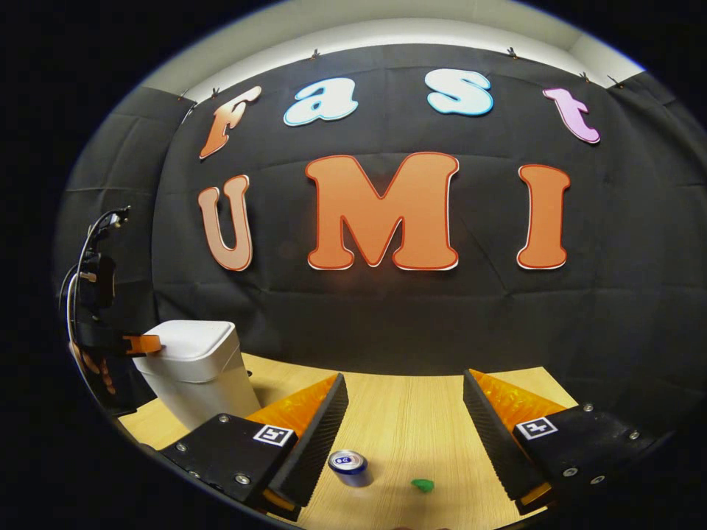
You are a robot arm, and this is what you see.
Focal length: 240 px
**Tell me which of the wooden table near 402,433 and the point at 257,372 is more distant from the lens.**
point at 257,372

**Assess if the point at 340,139 is at a larger distance from the camera than the point at 331,334.**
No.

**Compute the depth of the point at 254,298 in camera coordinates. Use metres. Number only.**
0.665

**Estimate the distance between the camera and the point at 232,182. Use metres. Number only.**
0.575

**Tell me the distance from the viewpoint to the point at 500,331. Use metres. Number only.**
0.504

**distance camera the point at 269,198
Use metres. Number only.**
0.591

